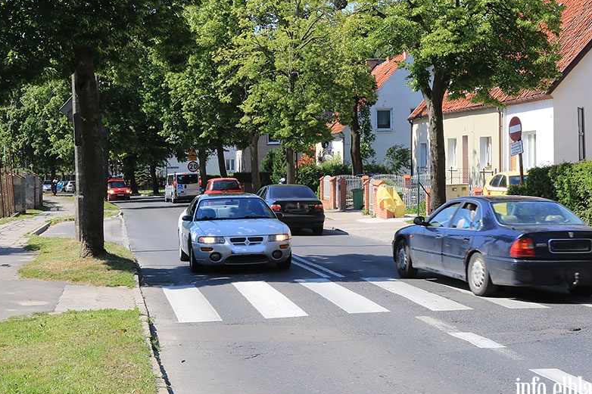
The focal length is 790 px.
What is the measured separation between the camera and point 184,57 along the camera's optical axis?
17.0 m

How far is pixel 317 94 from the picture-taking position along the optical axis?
35.6m

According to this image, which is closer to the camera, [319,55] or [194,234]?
[194,234]

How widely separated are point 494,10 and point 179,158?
150 feet

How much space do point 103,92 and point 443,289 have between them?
48464 millimetres

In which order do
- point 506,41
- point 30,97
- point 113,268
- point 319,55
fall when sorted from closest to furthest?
1. point 113,268
2. point 506,41
3. point 319,55
4. point 30,97

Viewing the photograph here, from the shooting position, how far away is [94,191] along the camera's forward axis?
15195 mm

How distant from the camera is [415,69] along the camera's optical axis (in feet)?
75.5

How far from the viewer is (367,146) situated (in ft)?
162

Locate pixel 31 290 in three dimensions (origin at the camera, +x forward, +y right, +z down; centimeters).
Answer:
(1217, -408, 145)

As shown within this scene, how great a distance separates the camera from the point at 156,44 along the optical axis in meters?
16.9

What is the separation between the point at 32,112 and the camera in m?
73.2

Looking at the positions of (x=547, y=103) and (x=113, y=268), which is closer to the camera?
(x=113, y=268)

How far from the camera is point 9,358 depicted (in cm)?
743

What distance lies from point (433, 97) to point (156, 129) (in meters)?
42.5

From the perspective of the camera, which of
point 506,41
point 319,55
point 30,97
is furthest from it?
point 30,97

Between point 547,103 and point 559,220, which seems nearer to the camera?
point 559,220

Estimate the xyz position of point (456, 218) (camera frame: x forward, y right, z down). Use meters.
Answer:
(12.30, 2.51, 0.33)

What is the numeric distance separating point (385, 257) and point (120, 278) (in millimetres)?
6540

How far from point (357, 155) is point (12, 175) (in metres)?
18.0

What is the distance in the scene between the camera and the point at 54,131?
62.1 meters

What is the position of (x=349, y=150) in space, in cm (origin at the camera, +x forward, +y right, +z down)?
(5618, 380, -329)

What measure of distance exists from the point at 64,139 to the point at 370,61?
24.6 meters
